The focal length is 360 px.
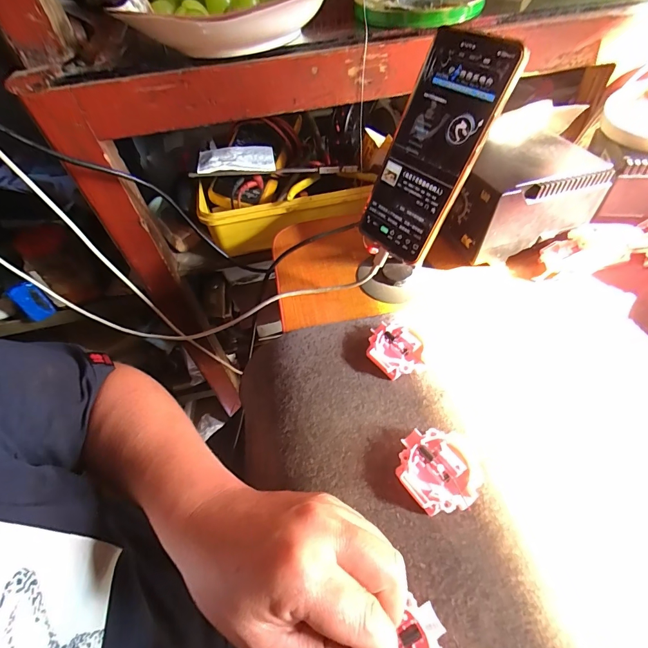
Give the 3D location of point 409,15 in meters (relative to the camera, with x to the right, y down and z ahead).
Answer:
(0.080, -0.291, 0.340)

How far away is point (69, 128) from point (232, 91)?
0.520ft

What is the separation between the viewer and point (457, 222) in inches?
15.09

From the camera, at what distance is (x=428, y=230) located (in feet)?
1.001

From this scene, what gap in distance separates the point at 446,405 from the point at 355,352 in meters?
0.087

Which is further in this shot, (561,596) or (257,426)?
(257,426)

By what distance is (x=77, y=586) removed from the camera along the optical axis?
0.723ft

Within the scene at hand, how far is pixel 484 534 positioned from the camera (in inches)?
9.09

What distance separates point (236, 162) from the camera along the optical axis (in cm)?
47.9

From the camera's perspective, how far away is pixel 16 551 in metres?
0.190

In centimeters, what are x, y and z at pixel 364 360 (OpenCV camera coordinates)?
(3.6, 3.2, 31.8)

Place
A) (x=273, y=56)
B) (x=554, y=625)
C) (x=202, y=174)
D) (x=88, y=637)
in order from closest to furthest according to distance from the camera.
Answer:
1. (x=554, y=625)
2. (x=88, y=637)
3. (x=273, y=56)
4. (x=202, y=174)

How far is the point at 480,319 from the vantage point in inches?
13.73

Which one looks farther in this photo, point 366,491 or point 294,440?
point 294,440

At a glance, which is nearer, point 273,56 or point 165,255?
point 273,56

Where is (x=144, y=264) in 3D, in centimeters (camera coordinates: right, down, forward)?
(-23.7, -7.9, 47.8)

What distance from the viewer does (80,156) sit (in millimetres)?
358

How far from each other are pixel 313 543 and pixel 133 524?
0.718 ft

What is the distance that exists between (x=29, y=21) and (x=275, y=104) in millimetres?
204

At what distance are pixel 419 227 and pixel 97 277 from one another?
554 millimetres

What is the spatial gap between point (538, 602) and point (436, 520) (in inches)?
2.57

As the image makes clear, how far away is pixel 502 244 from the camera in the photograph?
0.368 metres

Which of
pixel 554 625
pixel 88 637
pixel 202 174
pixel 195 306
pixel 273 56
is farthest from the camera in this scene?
pixel 195 306
